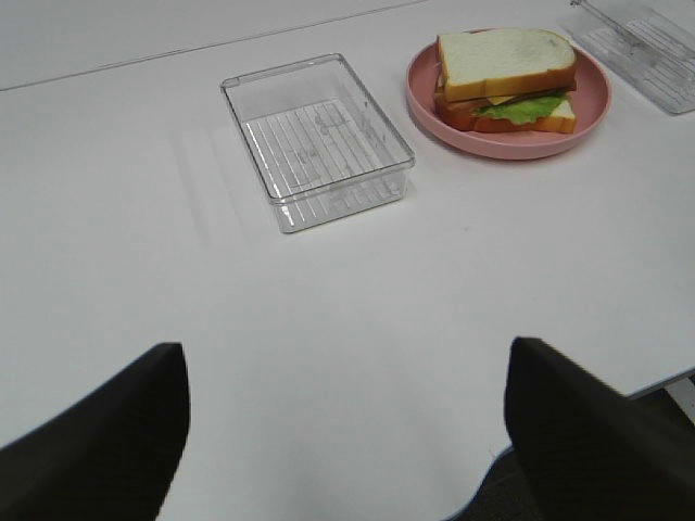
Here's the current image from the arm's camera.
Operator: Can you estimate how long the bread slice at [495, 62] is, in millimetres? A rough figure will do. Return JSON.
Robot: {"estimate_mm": 133}
